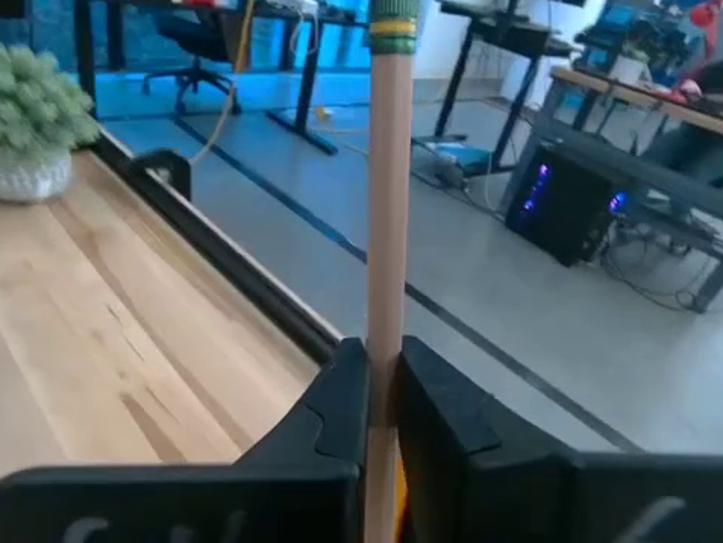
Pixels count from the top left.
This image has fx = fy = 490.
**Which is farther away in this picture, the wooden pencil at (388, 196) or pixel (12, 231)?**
Pixel (12, 231).

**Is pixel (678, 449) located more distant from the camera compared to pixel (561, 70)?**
No.

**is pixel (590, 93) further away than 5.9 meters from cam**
No.

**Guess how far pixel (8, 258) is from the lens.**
0.41 meters.

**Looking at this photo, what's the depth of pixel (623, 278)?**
2.55 meters.

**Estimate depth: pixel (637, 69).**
2.54 meters.

